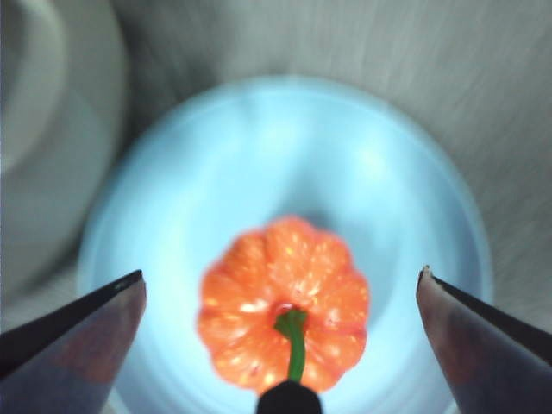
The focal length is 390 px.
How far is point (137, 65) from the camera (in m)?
0.239
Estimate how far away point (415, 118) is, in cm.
22.5
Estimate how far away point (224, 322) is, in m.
0.160
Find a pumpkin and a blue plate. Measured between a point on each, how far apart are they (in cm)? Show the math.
Pumpkin: pixel (286, 291), depth ≈ 15.8 cm
Blue plate: pixel (255, 151), depth ≈ 22.4 cm
Difference in the image plane ≈ 6.9 cm
Depth difference = 22.4 - 15.8 = 6.6 cm
Straight-line distance = √(difference in the image plane² + depth difference²) = √(6.9² + 6.6²) = 9.5 cm
